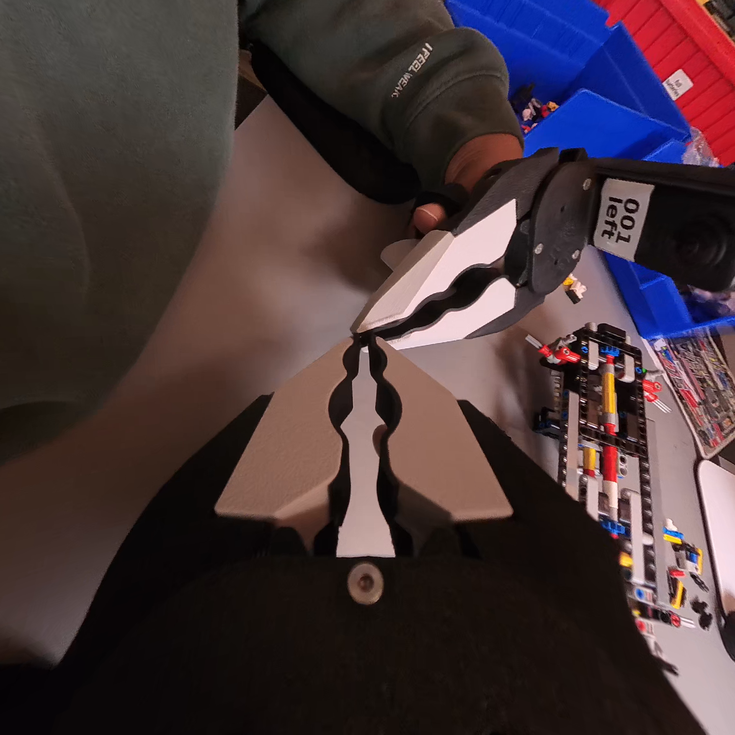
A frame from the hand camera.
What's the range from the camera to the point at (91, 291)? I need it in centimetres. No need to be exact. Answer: 13
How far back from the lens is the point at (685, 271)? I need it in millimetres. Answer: 146
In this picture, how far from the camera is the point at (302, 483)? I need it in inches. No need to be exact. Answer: 3
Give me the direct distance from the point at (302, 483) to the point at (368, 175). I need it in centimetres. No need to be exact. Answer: 27
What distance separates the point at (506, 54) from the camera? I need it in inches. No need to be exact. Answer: 16
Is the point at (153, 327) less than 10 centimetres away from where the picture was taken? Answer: No.
